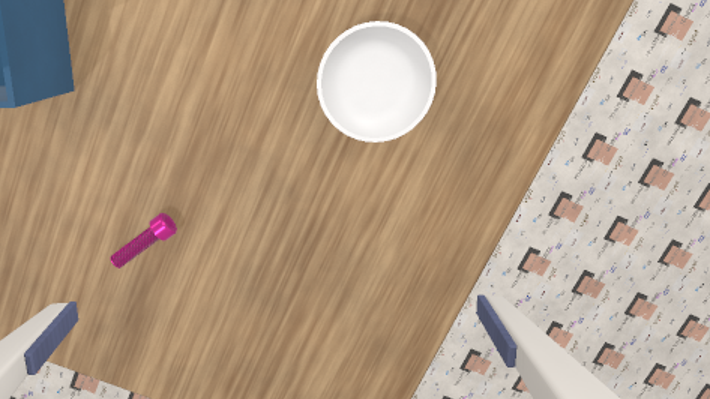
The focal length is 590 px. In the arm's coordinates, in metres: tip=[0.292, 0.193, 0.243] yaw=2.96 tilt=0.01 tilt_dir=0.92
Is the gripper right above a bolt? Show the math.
Bolt: pixel (144, 239)
Spot straight below the gripper: (300, 121)
Gap right in the picture ~ -0.116 m
Gap up in the picture ~ -0.082 m
Picture right, in the arm's axes = (cos(yaw), sin(yaw)) = (cos(2.96), sin(2.96)) = (-0.984, 0.181)
Picture up, in the arm's axes = (-sin(yaw), cos(yaw)) = (-0.181, -0.984)
Move = gap right * picture right + gap up * picture up = -0.116 * (-0.984, 0.181) + (-0.082) * (-0.181, -0.984) = (0.129, 0.060) m
New position = tip + move = (0.292, 0.193) + (0.129, 0.060) = (0.421, 0.253) m
Distance to move = sqrt(0.129**2 + 0.060**2) = 0.142 m
Lined up (within 0.02 m)? 0.142 >= 0.02, so no
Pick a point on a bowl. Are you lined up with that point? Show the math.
Bowl: pixel (376, 81)
Spot straight below the gripper: (300, 121)
Gap right in the picture ~ 0.053 m
Gap up in the picture ~ 0.028 m
Picture right, in the arm's axes = (cos(yaw), sin(yaw)) = (cos(2.96), sin(2.96)) = (-0.984, 0.181)
Picture up, in the arm's axes = (-sin(yaw), cos(yaw)) = (-0.181, -0.984)
Move = gap right * picture right + gap up * picture up = 0.053 * (-0.984, 0.181) + 0.028 * (-0.181, -0.984) = (-0.057, -0.018) m
New position = tip + move = (0.292, 0.193) + (-0.057, -0.018) = (0.235, 0.175) m
Distance to move = sqrt((-0.057)**2 + (-0.018)**2) = 0.060 m
Lined up (within 0.02 m)? 0.060 >= 0.02, so no
